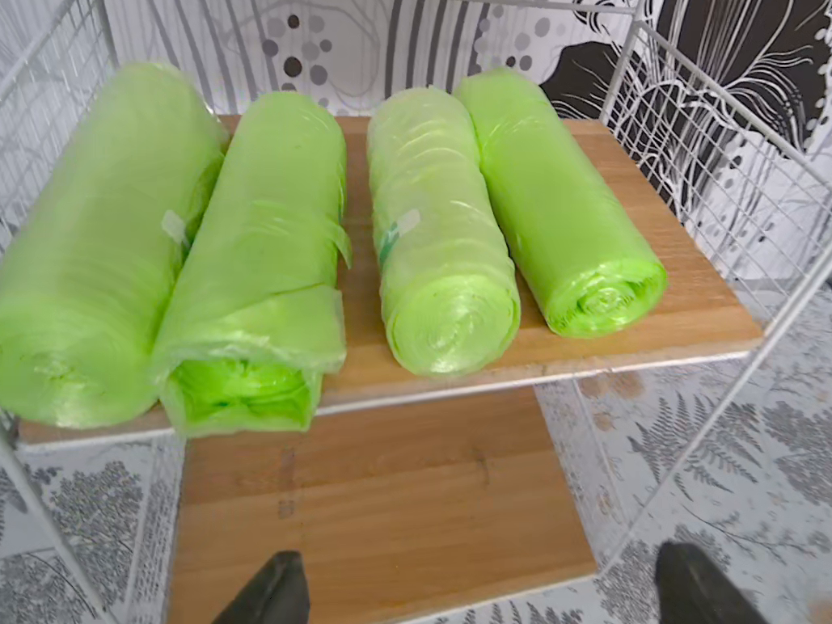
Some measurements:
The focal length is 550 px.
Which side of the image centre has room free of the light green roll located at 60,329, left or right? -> Right
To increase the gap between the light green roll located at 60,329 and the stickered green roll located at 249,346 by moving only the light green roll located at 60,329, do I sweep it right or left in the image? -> Left
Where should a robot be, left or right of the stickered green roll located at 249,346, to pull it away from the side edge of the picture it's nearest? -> Right
